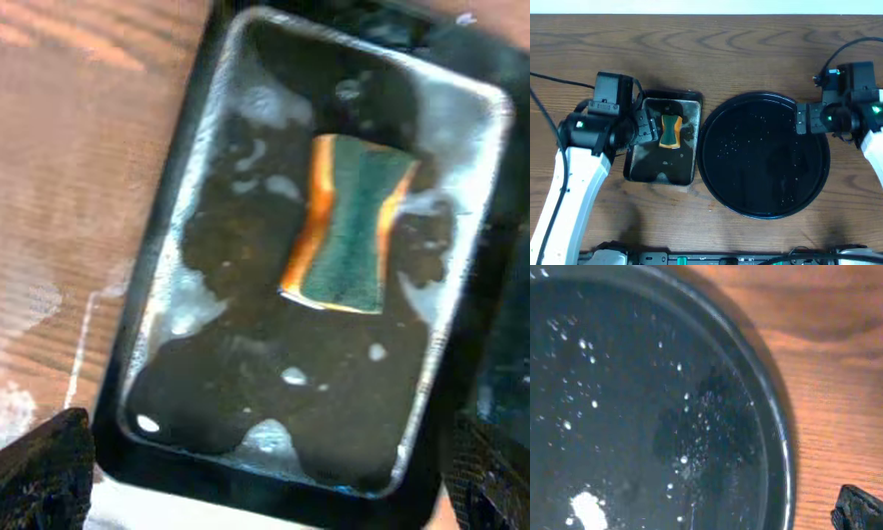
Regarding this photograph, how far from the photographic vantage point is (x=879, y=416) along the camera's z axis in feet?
0.82

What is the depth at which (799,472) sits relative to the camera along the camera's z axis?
251 millimetres

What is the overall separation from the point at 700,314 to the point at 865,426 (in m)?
0.15

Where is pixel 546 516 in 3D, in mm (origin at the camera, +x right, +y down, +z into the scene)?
(-131, 97, 247)

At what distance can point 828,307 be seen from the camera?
0.825 feet

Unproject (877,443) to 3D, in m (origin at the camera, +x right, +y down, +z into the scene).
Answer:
(0.127, 0.034, 0.251)

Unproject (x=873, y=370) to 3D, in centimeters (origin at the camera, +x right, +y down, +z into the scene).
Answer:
(12.5, -2.0, 25.1)

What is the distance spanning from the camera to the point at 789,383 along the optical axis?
0.824 ft

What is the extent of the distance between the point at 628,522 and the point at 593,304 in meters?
0.17

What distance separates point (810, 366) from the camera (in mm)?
251

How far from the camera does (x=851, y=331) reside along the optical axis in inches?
9.90

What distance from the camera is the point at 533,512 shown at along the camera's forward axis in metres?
0.25

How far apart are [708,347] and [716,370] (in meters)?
0.02

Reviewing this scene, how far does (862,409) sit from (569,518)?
0.801 feet

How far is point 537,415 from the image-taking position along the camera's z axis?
246 millimetres

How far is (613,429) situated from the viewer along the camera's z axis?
24.6 cm

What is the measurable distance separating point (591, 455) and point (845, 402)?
0.20 m

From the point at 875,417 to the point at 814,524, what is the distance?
93 mm
